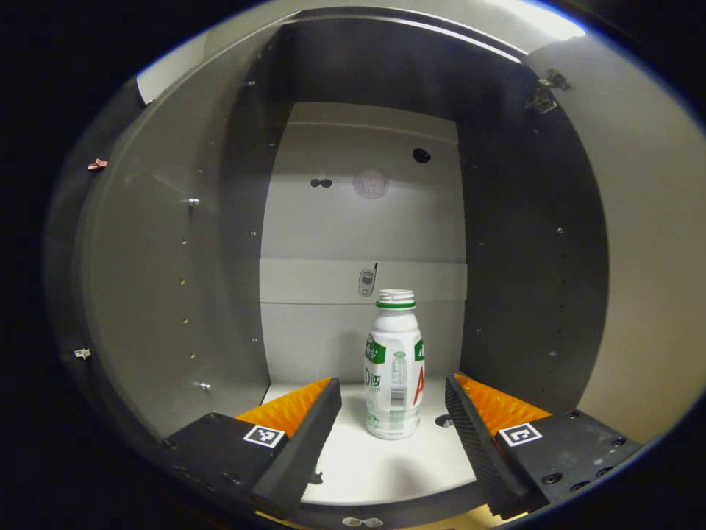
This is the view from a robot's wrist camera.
please estimate depth for the spot at (251, 168) 27.7 centimetres.
What's the depth of the spot at (554, 337) in this frame? 18.2 centimetres.
Depth to the spot at (273, 311), please. 36.7 centimetres.
Find the distance between the spot at (210, 223) and the camera. 19.2 centimetres.
Camera-to-spot at (262, 147) range? 29.8 centimetres.
Compute the depth of the spot at (298, 215) in camera coordinates. 37.5 centimetres.
